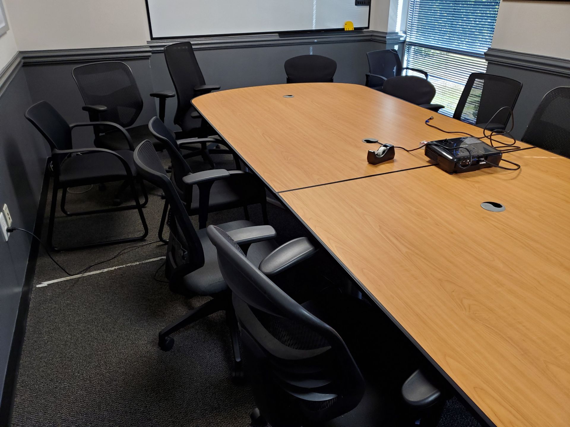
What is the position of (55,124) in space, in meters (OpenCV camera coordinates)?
(-1.41, -0.55, 2.54)

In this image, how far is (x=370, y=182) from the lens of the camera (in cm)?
171

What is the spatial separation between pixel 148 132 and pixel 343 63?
2.65 meters

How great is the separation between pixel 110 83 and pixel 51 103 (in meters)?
0.79

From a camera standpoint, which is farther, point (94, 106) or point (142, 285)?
point (94, 106)

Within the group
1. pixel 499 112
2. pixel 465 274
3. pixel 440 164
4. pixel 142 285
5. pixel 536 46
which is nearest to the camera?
pixel 465 274

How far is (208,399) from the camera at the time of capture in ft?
5.36

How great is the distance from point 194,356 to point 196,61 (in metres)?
2.62

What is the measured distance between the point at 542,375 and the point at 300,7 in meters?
4.34

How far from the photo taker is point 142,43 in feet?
12.1

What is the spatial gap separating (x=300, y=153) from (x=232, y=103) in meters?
1.10

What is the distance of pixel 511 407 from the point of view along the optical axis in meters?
0.79

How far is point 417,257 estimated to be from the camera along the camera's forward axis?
4.02 ft

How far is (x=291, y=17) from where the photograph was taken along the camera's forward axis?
14.4ft

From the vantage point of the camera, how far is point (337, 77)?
4859mm

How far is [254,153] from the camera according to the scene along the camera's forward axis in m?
2.04

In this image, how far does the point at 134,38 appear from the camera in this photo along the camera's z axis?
3.62m

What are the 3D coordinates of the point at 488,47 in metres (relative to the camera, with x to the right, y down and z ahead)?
(1.85, -1.50, 3.73)

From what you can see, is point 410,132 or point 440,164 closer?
point 440,164

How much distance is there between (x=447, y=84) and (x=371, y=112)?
2.31 m

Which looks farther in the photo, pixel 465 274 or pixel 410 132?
pixel 410 132

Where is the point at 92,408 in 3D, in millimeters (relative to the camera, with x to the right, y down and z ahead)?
(-748, 758, 1596)

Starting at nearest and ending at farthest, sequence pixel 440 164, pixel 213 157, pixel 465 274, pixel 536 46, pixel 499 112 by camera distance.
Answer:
pixel 465 274 → pixel 440 164 → pixel 499 112 → pixel 536 46 → pixel 213 157
